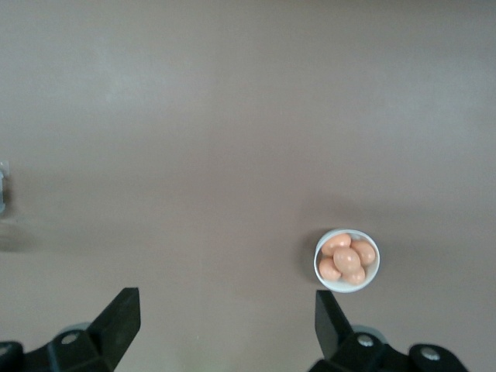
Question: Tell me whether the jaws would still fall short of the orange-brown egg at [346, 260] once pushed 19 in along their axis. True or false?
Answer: False

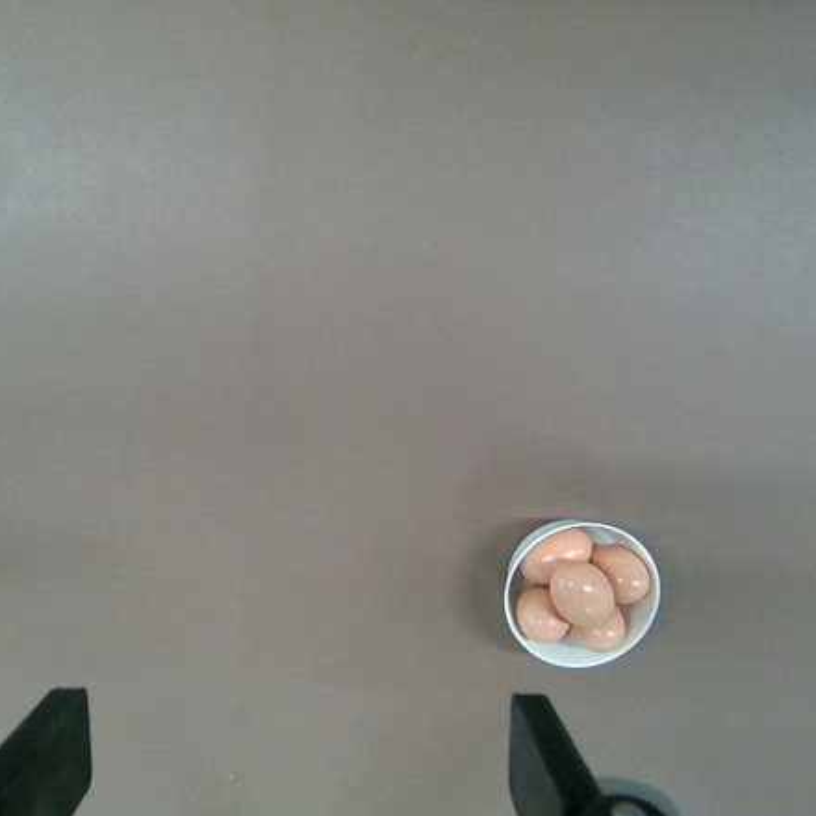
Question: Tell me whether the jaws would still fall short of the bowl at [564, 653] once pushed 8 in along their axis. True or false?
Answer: True

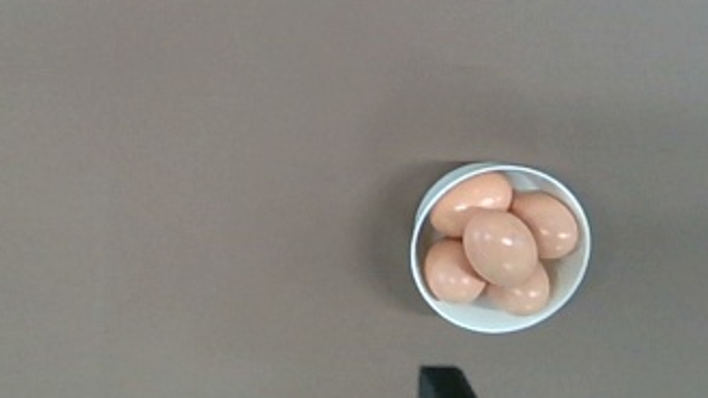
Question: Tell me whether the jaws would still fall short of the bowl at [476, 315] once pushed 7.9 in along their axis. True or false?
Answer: True

